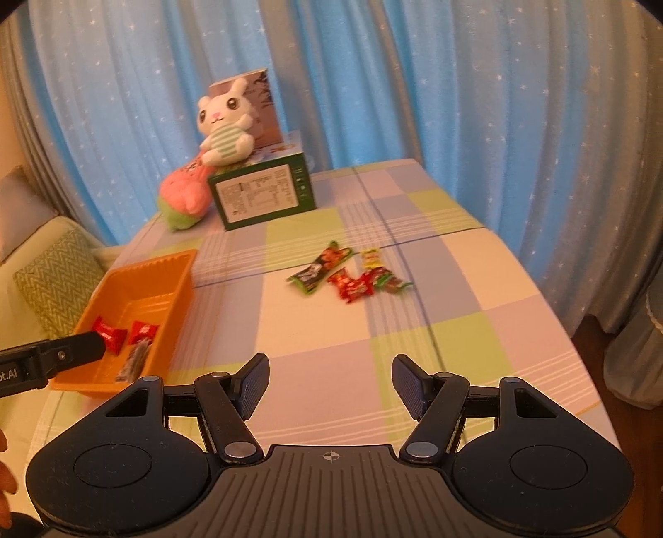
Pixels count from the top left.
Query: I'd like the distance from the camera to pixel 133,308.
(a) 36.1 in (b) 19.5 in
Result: (b) 19.5 in
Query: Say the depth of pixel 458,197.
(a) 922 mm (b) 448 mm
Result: (a) 922 mm
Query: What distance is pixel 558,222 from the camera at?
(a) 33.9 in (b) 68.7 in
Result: (a) 33.9 in
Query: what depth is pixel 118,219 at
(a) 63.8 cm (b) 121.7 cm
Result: (b) 121.7 cm
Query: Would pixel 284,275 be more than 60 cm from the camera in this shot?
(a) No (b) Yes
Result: (a) No
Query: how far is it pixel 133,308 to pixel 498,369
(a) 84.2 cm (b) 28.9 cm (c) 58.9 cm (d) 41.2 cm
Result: (c) 58.9 cm
